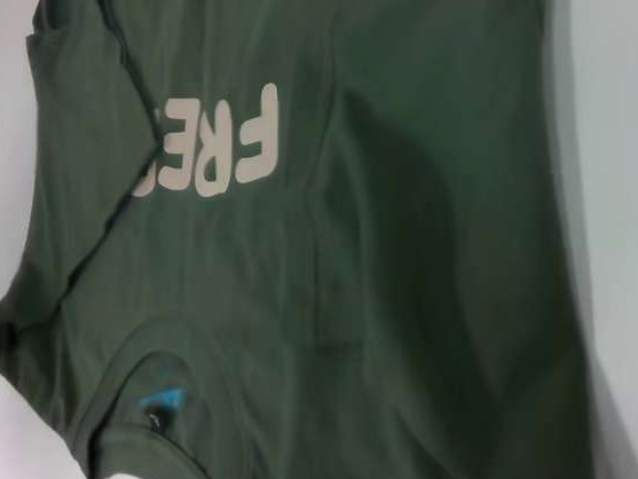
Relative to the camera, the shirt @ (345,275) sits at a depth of 288 millimeters.
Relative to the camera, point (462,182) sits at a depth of 262 millimeters.
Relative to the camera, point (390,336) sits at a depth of 266 millimeters.
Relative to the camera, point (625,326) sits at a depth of 228 millimeters.
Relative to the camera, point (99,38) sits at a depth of 505 millimeters.
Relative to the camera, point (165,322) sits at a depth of 403 millimeters.
